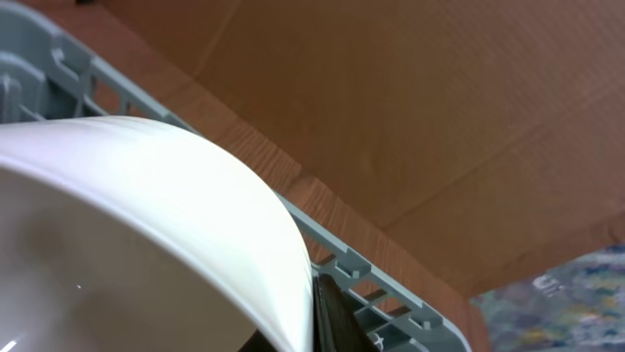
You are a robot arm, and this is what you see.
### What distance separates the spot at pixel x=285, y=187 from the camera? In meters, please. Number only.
0.446

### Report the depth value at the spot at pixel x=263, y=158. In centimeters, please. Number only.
45.6

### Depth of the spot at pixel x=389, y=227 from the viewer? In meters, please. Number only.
0.508

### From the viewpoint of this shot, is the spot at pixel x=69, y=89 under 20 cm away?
no

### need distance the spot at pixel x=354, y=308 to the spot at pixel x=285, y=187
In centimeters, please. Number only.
19.0

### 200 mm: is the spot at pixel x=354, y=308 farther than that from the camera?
yes

